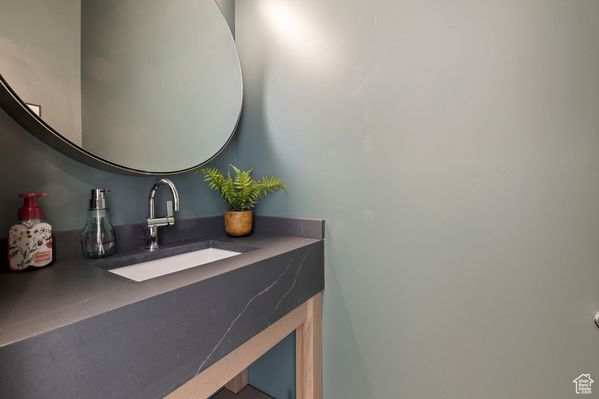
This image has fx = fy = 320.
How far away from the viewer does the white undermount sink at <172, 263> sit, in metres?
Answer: 0.890 m
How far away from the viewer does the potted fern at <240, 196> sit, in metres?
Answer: 1.051 m
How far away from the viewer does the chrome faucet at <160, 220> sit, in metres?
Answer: 0.906 m
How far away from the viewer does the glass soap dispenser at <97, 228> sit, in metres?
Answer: 0.785 m
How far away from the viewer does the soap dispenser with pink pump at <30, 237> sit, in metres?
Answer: 0.685 m
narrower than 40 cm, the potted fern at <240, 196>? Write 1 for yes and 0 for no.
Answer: 1
